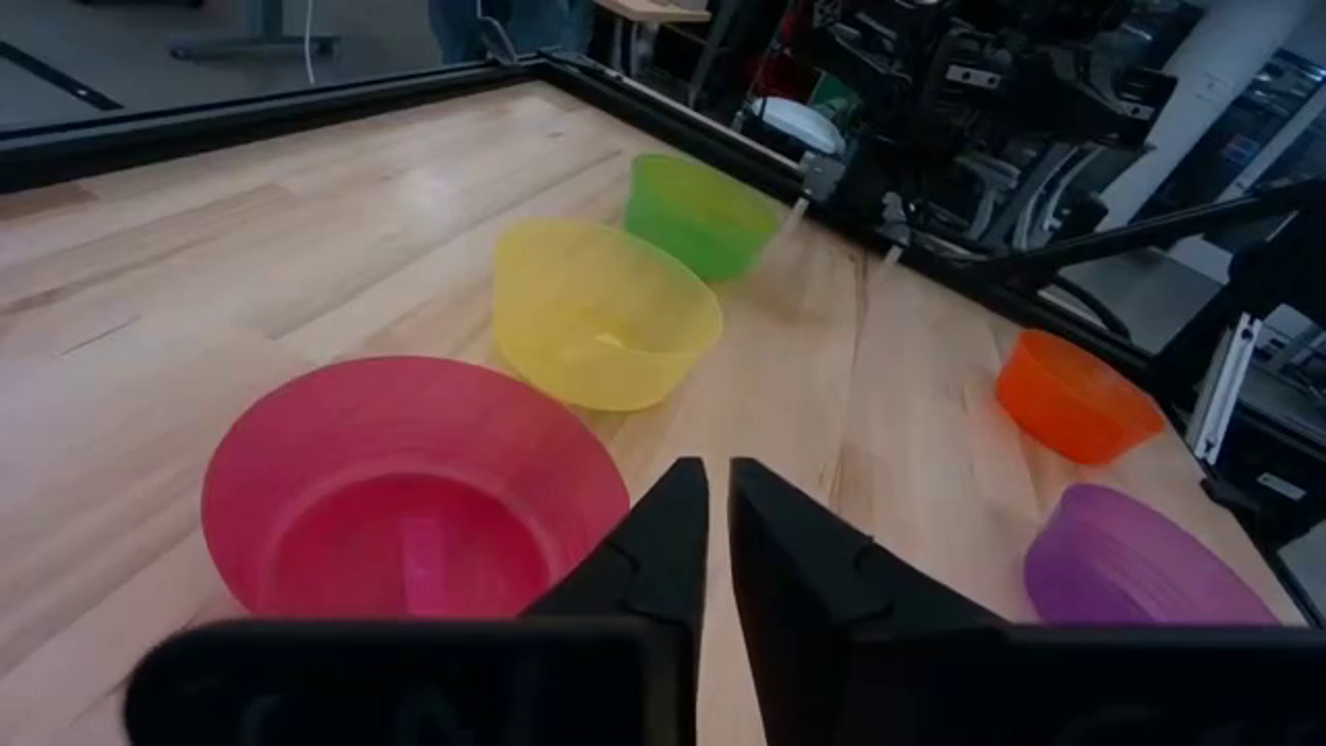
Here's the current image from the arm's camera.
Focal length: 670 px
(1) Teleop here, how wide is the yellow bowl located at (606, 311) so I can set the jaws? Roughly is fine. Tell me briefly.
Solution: I'd put it at 111 mm.
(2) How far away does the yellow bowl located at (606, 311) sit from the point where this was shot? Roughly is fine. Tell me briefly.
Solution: Its depth is about 386 mm.
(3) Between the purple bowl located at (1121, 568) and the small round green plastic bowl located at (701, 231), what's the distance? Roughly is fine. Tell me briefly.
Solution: Best guess: 316 mm.
